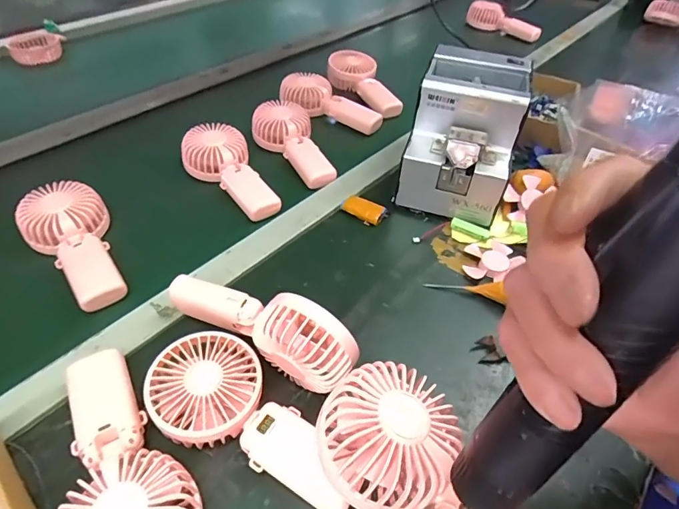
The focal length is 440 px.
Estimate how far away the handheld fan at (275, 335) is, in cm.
39.0
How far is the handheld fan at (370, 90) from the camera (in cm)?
79.0
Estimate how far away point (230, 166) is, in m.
0.577
